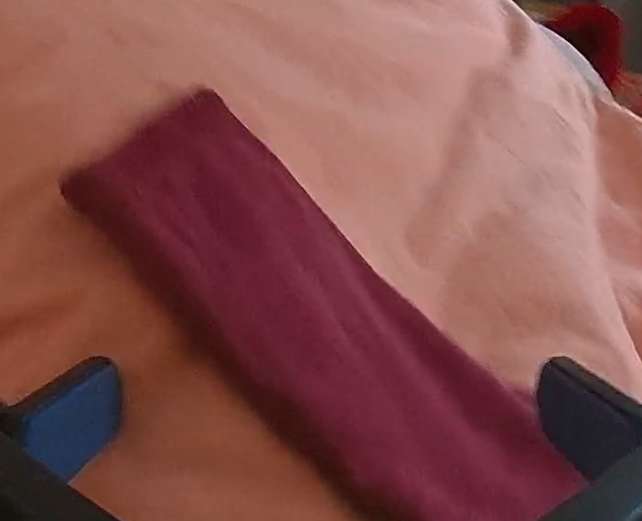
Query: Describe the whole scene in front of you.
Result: A long strip of dark red or maroon fabric lies diagonally across a rumpled peach-orange cloth. Two gripper fingers with dark and blue pads reach in from the lower left and lower right. Something red is partly visible in the top right corner.
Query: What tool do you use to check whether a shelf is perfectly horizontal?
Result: A spirit level
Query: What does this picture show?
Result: It shows a long maroon piece of fabric lying on a peach-coloured cloth, with a gripper's two fingers at the lower edges.
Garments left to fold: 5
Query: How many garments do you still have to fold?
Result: I have 5 garments left to fold.
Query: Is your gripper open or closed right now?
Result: My gripper is open.
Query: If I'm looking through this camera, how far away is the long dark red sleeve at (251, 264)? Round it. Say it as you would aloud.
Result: eight inches
